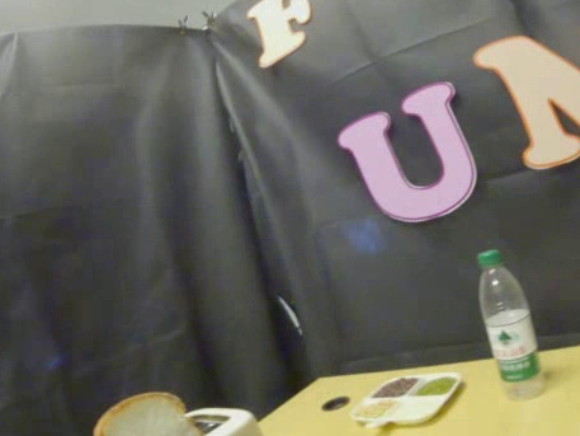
camera range to the small divided dish at 406,397 (cm) = 57.3
pixel 388,75 camera range (cm) = 90.7
line length the small divided dish at 406,397 to pixel 388,75 (cm) = 78.5
sensor-to-pixel 441,403 distance (cm) = 50.8
